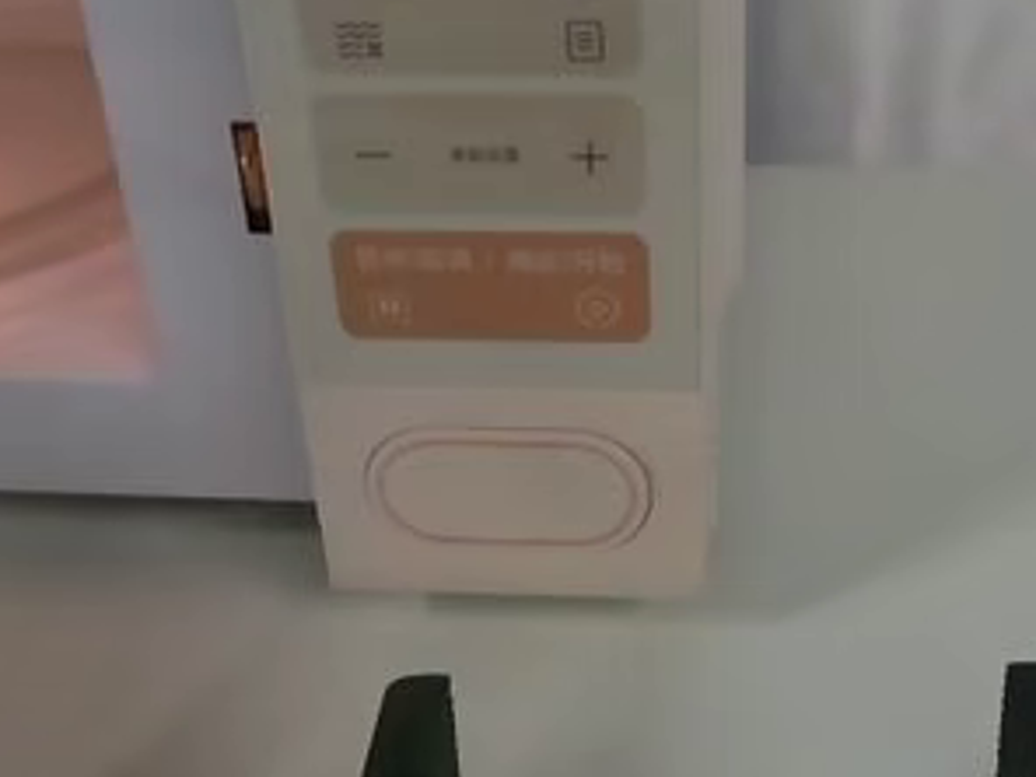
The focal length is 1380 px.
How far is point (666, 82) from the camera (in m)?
0.235
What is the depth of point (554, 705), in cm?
28.1
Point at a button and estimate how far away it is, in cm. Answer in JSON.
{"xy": [449, 488], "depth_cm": 27.7}
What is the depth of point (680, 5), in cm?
22.9
